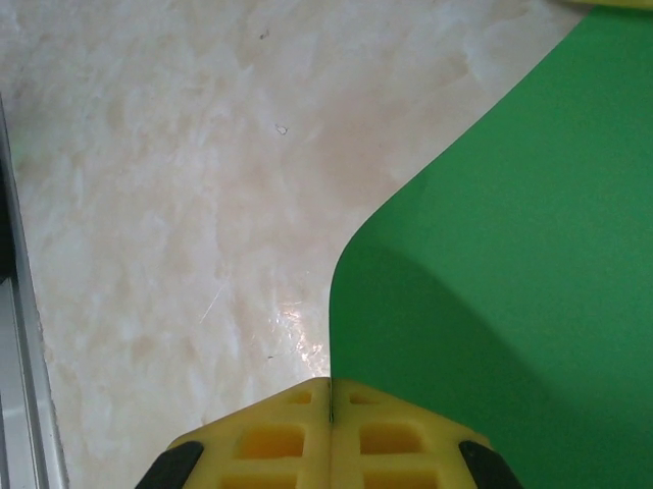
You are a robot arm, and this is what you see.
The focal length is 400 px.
Depth estimate for the spot at [307, 111], please.
Answer: ~16.8 centimetres
Depth estimate for the spot at [104, 257], please.
Answer: ~21.1 centimetres
how much further back is the spot at [382, 188] compared to the spot at [467, 468]
Answer: ~8.5 centimetres
Depth reading at the spot at [430, 264]?
Answer: ~12.6 centimetres
nearer the camera? the spot at [221, 401] or the spot at [79, 259]
Answer: the spot at [221, 401]
how far is the spot at [307, 111] from the spot at [467, 468] in real life
Answer: ~14.5 centimetres
